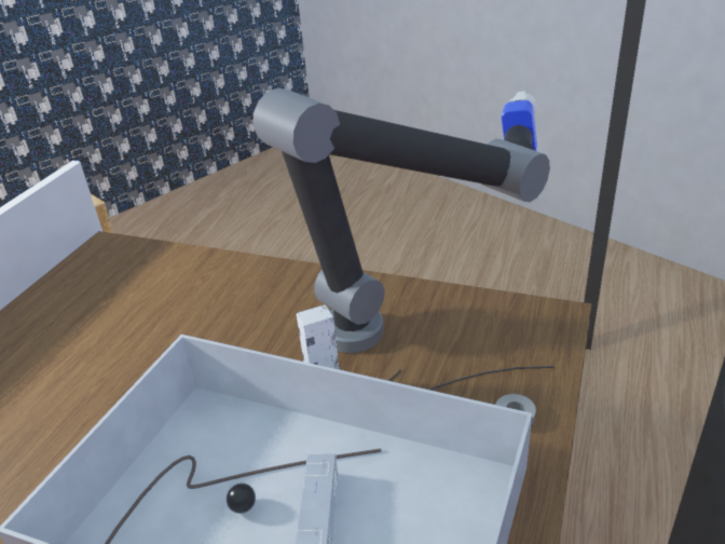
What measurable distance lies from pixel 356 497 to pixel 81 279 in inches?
34.55

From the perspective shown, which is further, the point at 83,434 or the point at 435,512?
the point at 83,434

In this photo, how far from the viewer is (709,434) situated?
4.616 ft

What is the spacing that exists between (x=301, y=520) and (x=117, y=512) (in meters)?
0.295

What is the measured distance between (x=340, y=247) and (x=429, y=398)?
30.5cm

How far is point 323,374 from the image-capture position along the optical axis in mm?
1120

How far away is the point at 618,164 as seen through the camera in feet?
6.979

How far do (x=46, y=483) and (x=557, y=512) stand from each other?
0.711 m

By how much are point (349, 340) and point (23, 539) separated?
23.64 inches

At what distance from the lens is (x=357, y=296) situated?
125.1 cm

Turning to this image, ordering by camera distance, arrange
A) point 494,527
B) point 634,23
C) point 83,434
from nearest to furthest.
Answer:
1. point 494,527
2. point 83,434
3. point 634,23

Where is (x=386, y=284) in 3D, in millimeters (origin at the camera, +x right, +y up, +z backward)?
(52, -27, -1495)

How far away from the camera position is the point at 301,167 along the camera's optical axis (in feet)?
3.548

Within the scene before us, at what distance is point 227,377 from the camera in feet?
4.003

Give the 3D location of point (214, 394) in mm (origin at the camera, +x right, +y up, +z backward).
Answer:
(-261, -216, -1252)

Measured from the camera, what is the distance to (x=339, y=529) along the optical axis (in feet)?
3.296

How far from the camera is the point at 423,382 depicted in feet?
4.072

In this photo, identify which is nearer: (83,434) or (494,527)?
(494,527)

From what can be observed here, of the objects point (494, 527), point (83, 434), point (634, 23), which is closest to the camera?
point (494, 527)

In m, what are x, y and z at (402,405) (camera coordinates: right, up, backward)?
(0.063, -0.208, -1.089)

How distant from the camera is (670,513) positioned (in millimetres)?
1968

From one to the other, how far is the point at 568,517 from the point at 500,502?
1.108 m
